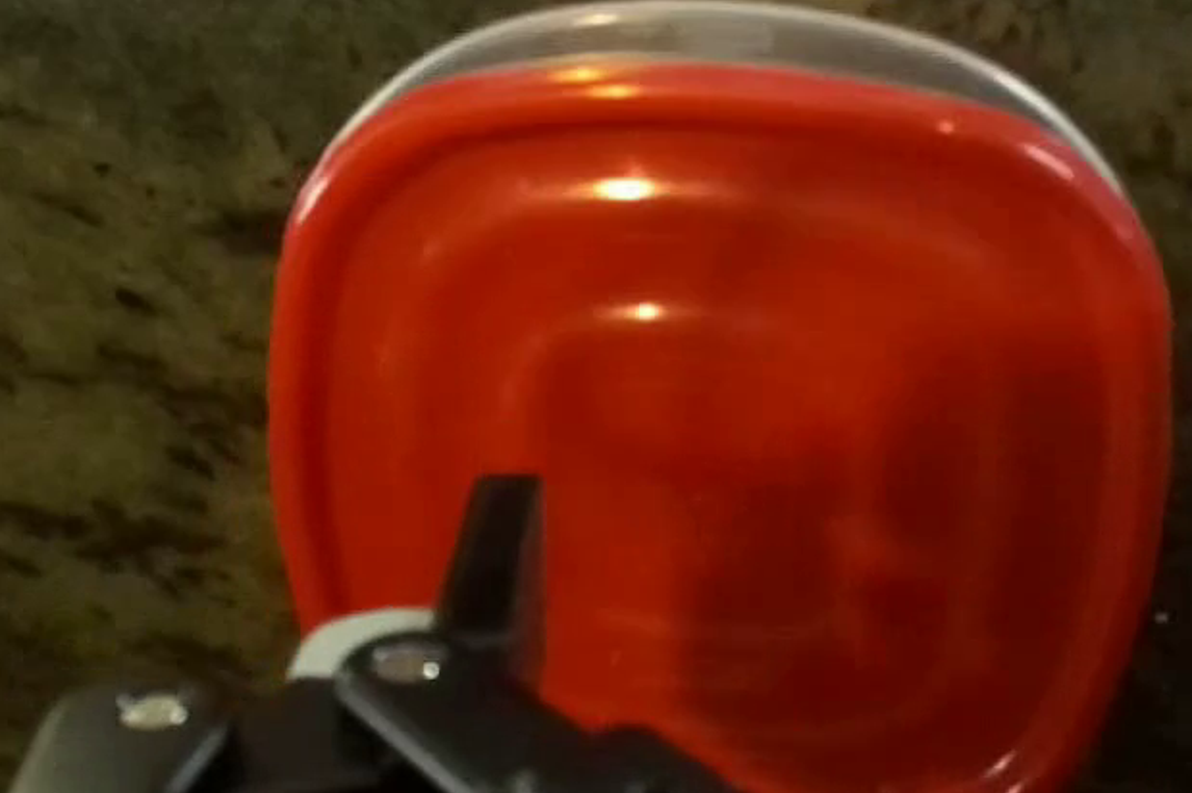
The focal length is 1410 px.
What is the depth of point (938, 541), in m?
0.242
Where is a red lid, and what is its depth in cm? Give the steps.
Pixel: (755, 297)
Opposite edges: (270, 358), (1159, 517)
Span in pixels = √((1159 − 270)² + (517 − 358)²) = 903 px
Physical span ≈ 15.0 cm
Depth = focal length × physical span / span in pixels = 1410 × 15.0 / 903 = 23.4 cm
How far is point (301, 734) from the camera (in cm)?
11.4
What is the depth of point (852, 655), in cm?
25.3
